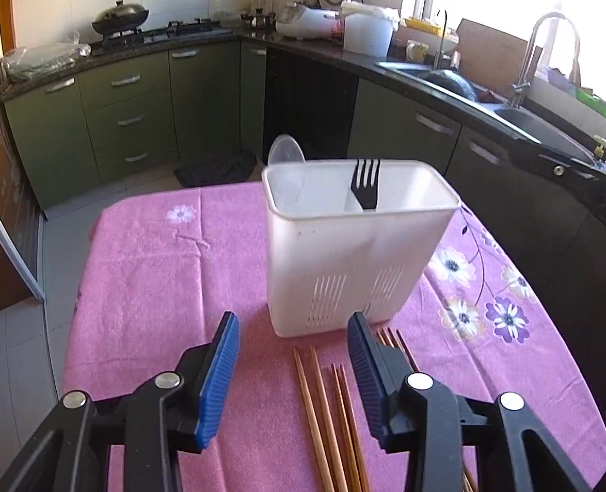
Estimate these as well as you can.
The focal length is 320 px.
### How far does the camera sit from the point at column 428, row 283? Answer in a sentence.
It's 36.9 cm away.

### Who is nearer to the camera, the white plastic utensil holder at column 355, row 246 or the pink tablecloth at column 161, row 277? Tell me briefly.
Looks like the white plastic utensil holder.

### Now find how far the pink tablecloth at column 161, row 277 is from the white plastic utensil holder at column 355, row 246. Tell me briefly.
23.4 cm

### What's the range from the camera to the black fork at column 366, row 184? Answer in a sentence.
I'd say 25.7 cm.

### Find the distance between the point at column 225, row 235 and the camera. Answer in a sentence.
I'd estimate 39.8 cm.

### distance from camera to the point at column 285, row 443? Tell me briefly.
22.8 cm.

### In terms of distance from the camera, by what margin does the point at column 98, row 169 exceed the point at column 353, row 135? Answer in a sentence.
The gap is 33.9 cm.

